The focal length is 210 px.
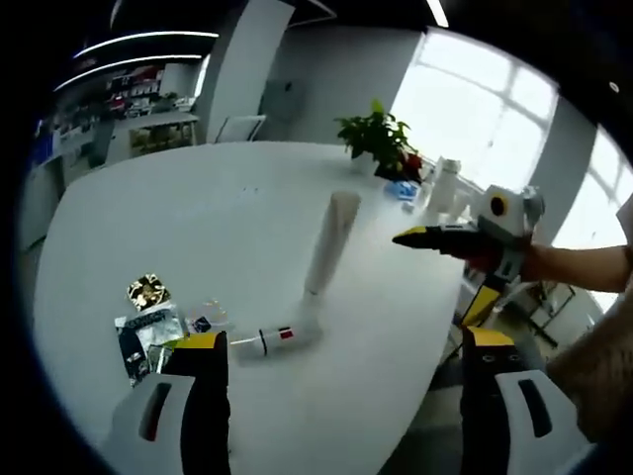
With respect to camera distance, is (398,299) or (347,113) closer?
(398,299)

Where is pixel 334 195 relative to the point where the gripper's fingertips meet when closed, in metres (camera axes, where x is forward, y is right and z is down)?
(0.083, -0.001, -0.098)

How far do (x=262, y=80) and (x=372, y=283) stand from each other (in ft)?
9.56

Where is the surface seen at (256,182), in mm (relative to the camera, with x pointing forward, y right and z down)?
(594, -251, -187)

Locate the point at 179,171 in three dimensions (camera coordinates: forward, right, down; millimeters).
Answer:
(516, -526, -237)

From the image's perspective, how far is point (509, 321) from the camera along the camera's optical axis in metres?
1.55

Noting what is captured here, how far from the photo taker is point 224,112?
191.4 centimetres

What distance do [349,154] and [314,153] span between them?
0.37m

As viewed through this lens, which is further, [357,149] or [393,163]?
[393,163]

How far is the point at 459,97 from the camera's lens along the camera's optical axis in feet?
5.05

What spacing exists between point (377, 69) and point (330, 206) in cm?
262.8

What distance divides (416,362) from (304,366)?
174mm

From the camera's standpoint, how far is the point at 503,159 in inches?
60.56

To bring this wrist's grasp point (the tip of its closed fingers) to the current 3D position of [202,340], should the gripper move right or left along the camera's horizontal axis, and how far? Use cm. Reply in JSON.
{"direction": "left", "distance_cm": 6.6}

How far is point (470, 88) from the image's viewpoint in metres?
1.42

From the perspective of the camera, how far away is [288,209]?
52.0cm

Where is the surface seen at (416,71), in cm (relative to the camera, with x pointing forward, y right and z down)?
(163.3, 88.2, -191.9)

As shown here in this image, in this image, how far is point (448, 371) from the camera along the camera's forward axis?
0.25 meters

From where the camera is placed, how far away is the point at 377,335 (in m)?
0.30

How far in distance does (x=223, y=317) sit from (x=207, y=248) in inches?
5.79

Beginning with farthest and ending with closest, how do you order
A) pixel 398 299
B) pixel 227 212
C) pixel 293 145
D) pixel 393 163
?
pixel 293 145 → pixel 393 163 → pixel 227 212 → pixel 398 299

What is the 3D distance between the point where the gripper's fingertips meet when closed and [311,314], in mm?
187

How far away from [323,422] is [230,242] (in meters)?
0.33

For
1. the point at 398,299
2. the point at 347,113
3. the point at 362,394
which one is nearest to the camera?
the point at 362,394

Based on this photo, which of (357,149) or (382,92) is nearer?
(357,149)

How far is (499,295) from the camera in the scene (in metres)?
0.15

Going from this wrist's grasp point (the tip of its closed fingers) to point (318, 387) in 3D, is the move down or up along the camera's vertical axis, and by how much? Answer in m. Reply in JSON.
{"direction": "down", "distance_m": 0.125}
